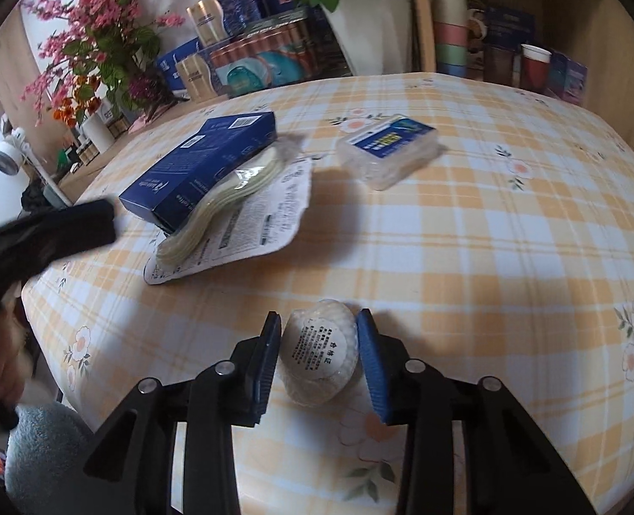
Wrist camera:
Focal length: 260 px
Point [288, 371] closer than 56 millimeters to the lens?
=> no
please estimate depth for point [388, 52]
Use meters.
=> 0.356 meters
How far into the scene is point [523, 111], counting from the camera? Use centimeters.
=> 23.7 centimeters
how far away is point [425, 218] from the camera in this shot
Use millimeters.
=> 165 millimeters
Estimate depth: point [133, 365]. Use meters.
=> 0.145 meters
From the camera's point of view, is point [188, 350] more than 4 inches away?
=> yes
